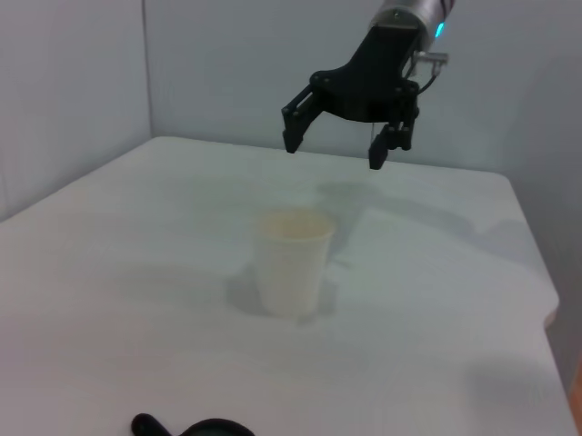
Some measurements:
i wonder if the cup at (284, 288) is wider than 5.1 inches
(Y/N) N
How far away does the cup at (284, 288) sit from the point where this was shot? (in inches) 18.2
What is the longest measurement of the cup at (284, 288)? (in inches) 3.8
